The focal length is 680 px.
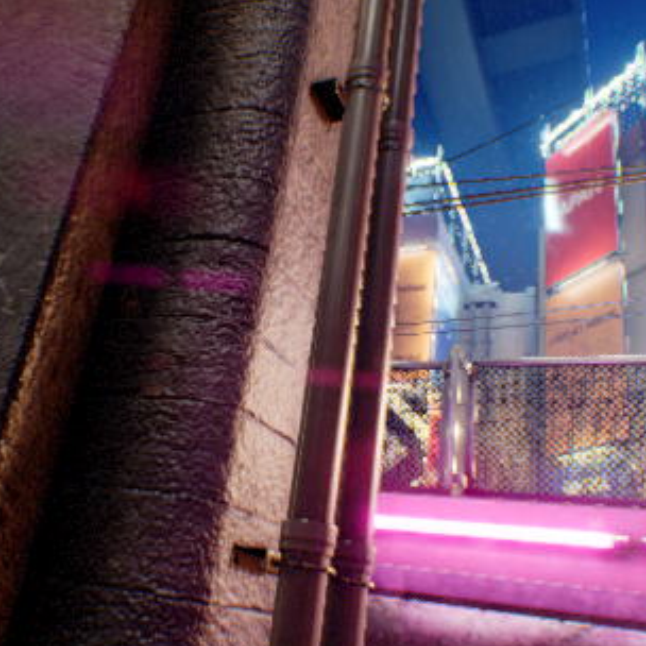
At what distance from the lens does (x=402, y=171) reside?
4.22 metres

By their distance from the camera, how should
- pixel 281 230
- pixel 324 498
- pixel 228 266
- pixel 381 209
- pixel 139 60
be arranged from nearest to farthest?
pixel 324 498, pixel 228 266, pixel 281 230, pixel 139 60, pixel 381 209

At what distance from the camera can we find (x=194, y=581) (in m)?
2.64

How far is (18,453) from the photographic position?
9.11 ft

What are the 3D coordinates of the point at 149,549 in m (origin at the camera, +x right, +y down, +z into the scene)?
(-0.70, 0.91, 2.66)

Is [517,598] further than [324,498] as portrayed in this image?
Yes

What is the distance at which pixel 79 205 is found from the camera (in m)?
3.21

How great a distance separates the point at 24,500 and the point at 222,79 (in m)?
2.39

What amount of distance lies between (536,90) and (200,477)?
36008mm

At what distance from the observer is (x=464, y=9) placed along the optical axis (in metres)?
29.1

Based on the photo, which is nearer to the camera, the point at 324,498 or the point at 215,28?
the point at 324,498

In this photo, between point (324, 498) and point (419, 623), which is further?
point (419, 623)

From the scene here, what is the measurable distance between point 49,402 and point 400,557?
293 centimetres

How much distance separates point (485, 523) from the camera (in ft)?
15.1

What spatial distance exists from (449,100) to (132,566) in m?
33.8

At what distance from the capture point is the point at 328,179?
13.3 feet

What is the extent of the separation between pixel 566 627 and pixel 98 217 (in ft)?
11.1

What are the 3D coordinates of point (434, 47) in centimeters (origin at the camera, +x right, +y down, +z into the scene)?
(479, -1218, 3083)

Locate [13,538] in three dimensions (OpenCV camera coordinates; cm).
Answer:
(-130, 90, 273)

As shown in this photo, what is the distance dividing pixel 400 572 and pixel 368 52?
318cm

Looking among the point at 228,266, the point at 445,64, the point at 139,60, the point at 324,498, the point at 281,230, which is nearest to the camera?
the point at 324,498

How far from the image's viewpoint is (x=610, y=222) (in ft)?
57.1

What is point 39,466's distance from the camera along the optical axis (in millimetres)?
2882
